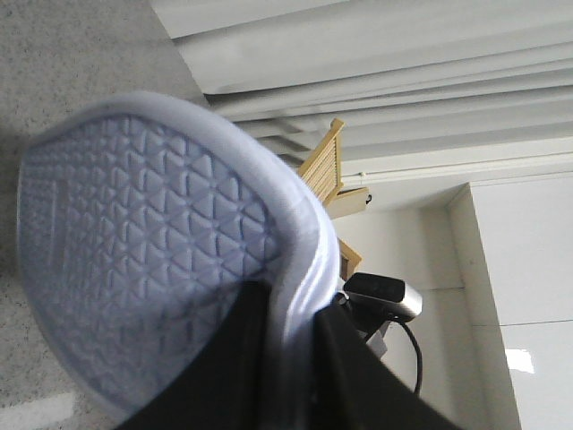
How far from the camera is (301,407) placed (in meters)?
0.09

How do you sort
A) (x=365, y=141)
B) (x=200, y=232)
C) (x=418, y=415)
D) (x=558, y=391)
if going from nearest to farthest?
(x=418, y=415)
(x=200, y=232)
(x=365, y=141)
(x=558, y=391)

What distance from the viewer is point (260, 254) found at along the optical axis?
114 mm

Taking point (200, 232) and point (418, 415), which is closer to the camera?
point (418, 415)

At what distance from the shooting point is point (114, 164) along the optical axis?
148 millimetres

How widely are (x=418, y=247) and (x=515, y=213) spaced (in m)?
0.43

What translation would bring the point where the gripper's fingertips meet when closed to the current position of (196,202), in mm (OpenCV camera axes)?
(-25, -31, 9)

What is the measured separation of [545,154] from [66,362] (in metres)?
1.48

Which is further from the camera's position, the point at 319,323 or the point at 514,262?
the point at 514,262

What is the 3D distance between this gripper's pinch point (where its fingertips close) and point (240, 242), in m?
0.02

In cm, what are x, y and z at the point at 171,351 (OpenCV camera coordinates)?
(-3.3, 4.4, 12.6)

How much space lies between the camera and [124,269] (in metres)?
0.14

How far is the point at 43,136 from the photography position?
229mm

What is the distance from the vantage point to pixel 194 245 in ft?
0.41

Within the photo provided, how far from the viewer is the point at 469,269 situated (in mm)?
1634

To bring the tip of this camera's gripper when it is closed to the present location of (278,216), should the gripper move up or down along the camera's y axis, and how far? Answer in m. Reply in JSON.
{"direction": "up", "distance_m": 0.028}

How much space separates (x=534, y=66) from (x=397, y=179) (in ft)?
1.98

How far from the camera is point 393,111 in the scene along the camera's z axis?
40.91 inches

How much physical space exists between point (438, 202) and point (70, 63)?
1.57 m

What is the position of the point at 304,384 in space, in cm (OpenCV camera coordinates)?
(0.4, 3.9, 9.3)

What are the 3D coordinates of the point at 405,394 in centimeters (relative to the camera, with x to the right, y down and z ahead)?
(1.9, 3.2, 7.1)

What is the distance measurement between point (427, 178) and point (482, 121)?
38.4cm

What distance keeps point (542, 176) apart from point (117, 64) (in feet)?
4.70

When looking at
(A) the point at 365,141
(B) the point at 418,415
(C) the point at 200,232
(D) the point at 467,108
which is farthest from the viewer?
(A) the point at 365,141

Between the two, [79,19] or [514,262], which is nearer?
[79,19]

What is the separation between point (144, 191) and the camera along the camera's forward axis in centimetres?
13.8

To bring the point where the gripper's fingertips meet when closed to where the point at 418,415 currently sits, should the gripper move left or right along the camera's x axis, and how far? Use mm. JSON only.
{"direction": "right", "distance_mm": 20}
